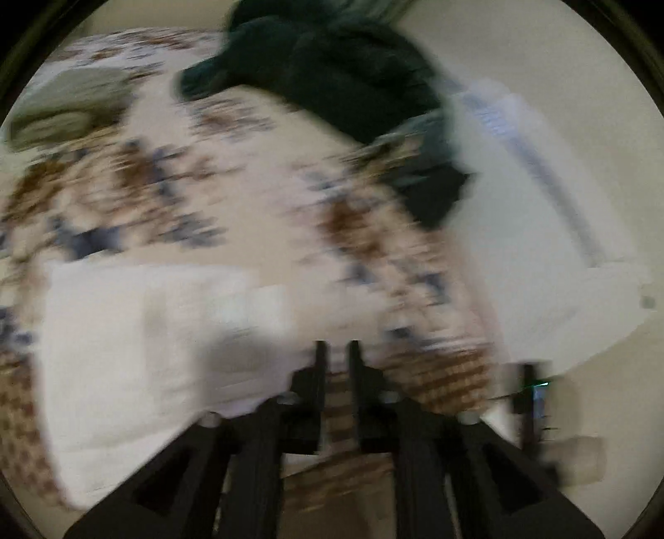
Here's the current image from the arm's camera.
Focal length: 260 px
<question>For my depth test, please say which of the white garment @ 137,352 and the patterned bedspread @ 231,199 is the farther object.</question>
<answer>the patterned bedspread</answer>
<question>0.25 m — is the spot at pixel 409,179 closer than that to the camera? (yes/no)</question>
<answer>no</answer>
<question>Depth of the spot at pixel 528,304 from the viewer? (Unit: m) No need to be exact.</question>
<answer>0.50 m</answer>
